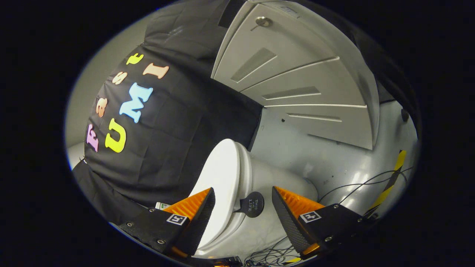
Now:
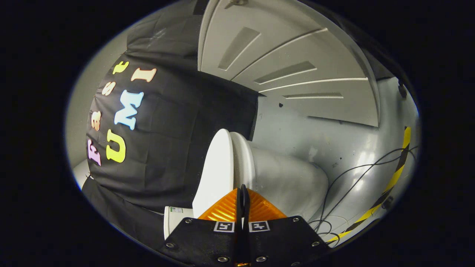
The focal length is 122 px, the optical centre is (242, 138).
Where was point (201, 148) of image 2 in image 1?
[200, 152]
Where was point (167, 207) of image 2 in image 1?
[158, 203]
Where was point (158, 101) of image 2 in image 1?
[166, 99]
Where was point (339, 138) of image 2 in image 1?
[334, 157]
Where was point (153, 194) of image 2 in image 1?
[145, 188]
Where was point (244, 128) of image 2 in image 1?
[245, 138]
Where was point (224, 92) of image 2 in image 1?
[231, 100]
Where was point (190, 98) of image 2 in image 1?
[197, 101]
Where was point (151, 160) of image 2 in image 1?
[150, 155]
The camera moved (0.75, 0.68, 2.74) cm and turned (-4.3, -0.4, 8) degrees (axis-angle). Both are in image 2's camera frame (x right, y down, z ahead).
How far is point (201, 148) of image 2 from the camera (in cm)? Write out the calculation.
In image 1: (200, 152)
Lens distortion: small
With the camera's turn undone = (200, 152) rotated by (4.3, 0.4, -8) degrees = (203, 148)
Disparity in x = 203 − 201 = 2 px, too small to triangulate
Estimated depth ≈ 101.1 cm
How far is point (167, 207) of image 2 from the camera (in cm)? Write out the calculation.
In image 1: (158, 203)
Lens distortion: too large to triangulate
Estimated depth ≈ 43.3 cm
